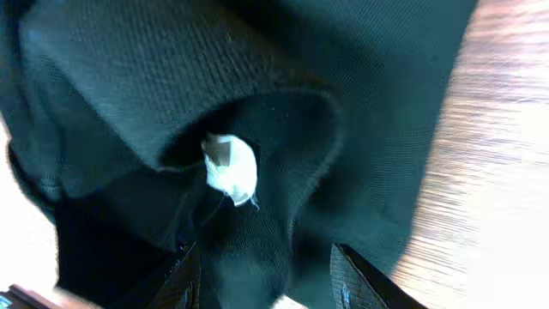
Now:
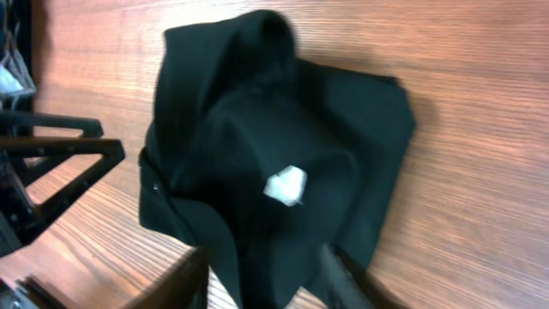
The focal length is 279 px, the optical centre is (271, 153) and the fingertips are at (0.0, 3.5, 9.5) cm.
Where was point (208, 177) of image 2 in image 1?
[99, 171]
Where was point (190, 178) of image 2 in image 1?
[74, 180]
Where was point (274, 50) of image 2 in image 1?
out of view
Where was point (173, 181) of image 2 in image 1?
[52, 190]
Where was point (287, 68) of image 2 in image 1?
out of view
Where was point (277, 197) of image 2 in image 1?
[223, 190]
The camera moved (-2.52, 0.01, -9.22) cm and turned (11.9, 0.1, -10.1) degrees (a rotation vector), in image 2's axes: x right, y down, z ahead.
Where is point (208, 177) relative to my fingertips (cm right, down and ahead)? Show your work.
In image 1: (99, 171)
Lens distortion: small
Without the rotation = (99, 171) rotated by (-11.9, -0.1, 10.1) degrees = (88, 199)
Parallax in x = 88 - 208 = -120 px
Pixels from centre = 88 - 271 = -183 px
Depth = (focal length * move right - pixels from centre * move ahead) / parallax = (279 * (-2.52) - (-183) * (-9.22)) / (-120) = (-703.08 - 1687.26) / (-120) = -2390.34 / (-120) = 19.9 cm
Right of the camera = (x - centre x) * depth / focal length = (208 - 271) * 19.9 / 279 = -4.5 cm
Down from the camera = (y - centre y) * depth / focal length = (177 - 153) * 19.9 / 279 = 1.7 cm
Offset = (right, down, depth) - fingertips = (-4.5, 1.7, 19.9) - (0.0, 3.5, 9.5) = (-4.5, -1.8, 10.4) cm
Between the fingers? no
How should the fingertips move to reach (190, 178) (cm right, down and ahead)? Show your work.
In image 1: (74, 180)
Lens distortion: small
Without the rotation = (74, 180) rotated by (-11.9, -0.1, 10.1) degrees = (61, 203)
Parallax in x = 61 - 190 = -129 px
Pixels from centre = 61 - 271 = -210 px
Depth = (focal length * move right - pixels from centre * move ahead) / parallax = (279 * (-2.52) - (-210) * (-9.22)) / (-129) = (-703.08 - 1936.2) / (-129) = -2639.28 / (-129) = 20.5 cm
Right of the camera = (x - centre x) * depth / focal length = (190 - 271) * 20.5 / 279 = -6.0 cm
Down from the camera = (y - centre y) * depth / focal length = (178 - 153) * 20.5 / 279 = 1.8 cm
Offset = (right, down, depth) - fingertips = (-6.0, 1.8, 20.5) - (0.0, 3.5, 9.5) = (-6.0, -1.7, 11.0) cm
Between the fingers? no
